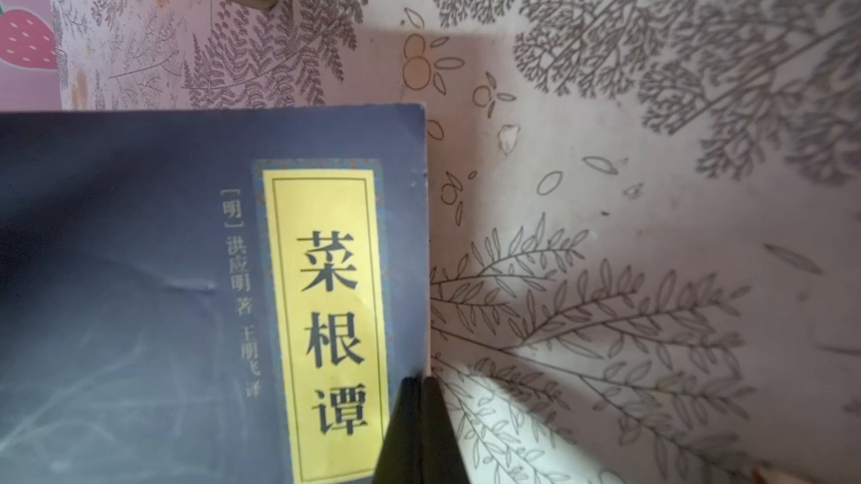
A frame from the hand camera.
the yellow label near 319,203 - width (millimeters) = 27
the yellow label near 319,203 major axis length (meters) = 0.082
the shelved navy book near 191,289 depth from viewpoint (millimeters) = 82
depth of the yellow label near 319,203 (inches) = 3.3
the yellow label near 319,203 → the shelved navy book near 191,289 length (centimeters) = 3.7
